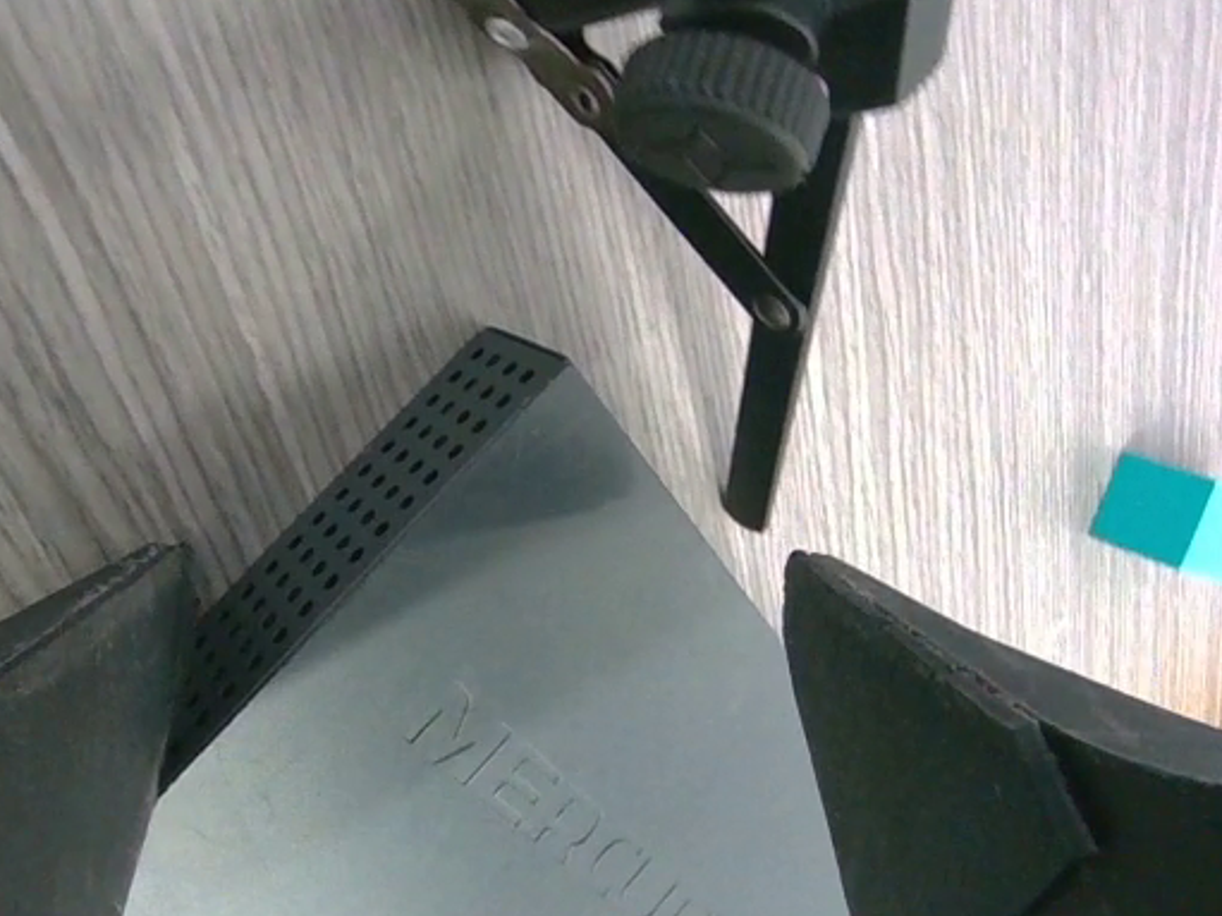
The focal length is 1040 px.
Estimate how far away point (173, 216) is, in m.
0.137
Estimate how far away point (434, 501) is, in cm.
13.9
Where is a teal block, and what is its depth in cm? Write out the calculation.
Location: (1182, 517)
Edge pixels: (1175, 566), (1207, 478)
Size in the image = √((1207 - 1175)² + (566 - 478)²) = 94 px
Actual size ≈ 2.4 cm
Depth = focal length × actual size / size in the image = 1040 × 2.4 / 94 = 26.6 cm
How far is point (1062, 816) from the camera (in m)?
0.074
